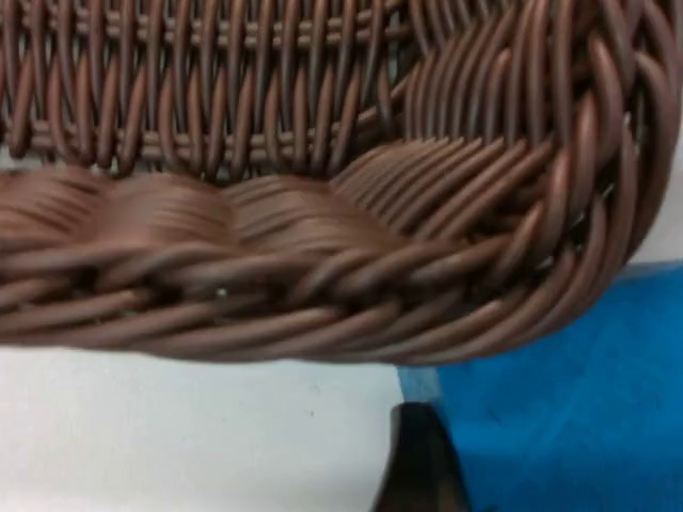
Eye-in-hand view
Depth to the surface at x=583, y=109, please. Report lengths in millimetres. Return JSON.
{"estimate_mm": 88}
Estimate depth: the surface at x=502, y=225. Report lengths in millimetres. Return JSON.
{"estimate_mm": 89}
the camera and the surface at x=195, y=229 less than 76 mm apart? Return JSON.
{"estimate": false}
